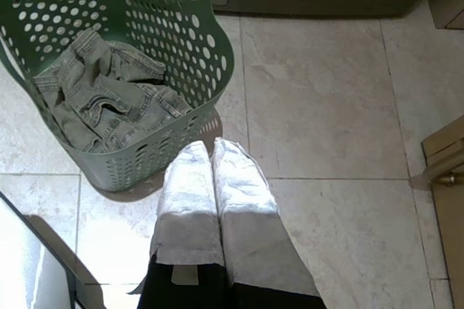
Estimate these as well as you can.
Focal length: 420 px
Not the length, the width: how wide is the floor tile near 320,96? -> 0.323m wide.
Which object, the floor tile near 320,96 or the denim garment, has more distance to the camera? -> Looks like the floor tile.
